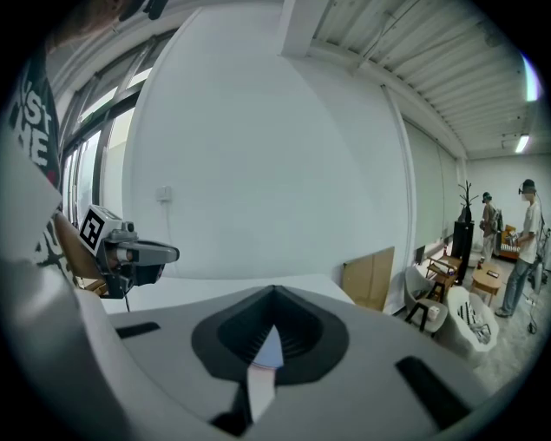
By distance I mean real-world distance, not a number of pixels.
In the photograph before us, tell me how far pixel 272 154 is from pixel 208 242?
0.628 m

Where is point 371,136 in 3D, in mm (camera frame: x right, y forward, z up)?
(775, 806, 677)

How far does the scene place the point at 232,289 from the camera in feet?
1.813

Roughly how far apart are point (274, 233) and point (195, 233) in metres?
0.458

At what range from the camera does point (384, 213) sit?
0.873 metres

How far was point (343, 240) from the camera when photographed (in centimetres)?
82.1

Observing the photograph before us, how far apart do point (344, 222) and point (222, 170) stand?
2.679 feet

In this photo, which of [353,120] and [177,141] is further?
[353,120]

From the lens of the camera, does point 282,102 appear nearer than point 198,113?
No

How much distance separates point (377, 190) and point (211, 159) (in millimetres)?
1162

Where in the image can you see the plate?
(268, 350)

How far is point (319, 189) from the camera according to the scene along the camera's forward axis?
0.766 meters

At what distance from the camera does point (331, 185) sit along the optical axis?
776 millimetres

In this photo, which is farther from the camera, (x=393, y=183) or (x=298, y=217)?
(x=393, y=183)

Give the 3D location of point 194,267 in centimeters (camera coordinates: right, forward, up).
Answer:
(-48.8, 69.7, -28.6)

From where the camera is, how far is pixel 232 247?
72.0 centimetres

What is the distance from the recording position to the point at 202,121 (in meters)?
0.626

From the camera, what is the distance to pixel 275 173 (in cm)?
71.9
